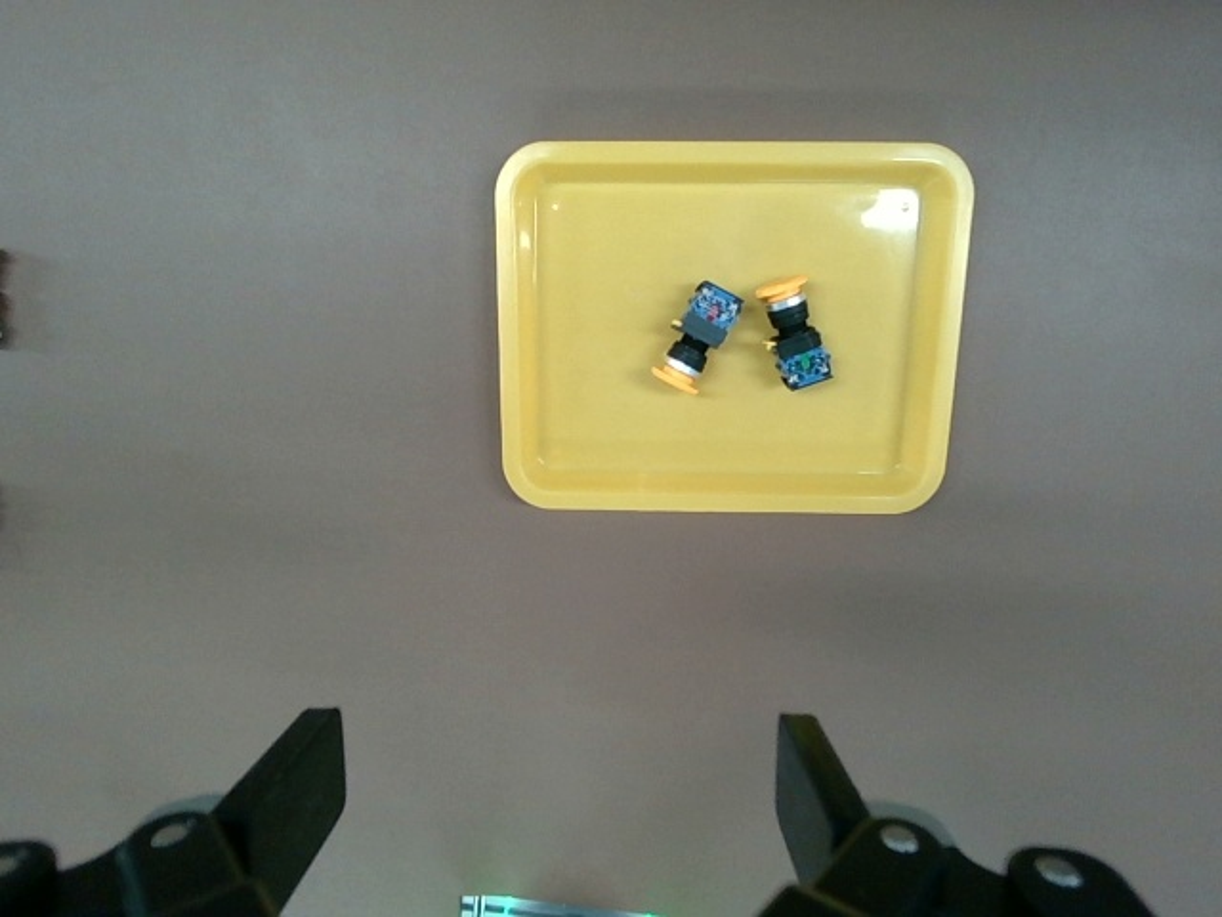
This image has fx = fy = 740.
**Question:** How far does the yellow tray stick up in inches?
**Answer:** 1.0

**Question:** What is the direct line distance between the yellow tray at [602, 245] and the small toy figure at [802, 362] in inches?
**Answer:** 6.7

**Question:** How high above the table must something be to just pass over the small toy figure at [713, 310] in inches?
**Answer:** 1.3

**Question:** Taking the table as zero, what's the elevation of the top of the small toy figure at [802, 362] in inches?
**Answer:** 1.3

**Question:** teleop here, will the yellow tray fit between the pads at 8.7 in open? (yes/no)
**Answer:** no

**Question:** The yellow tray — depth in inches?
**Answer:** 21.7

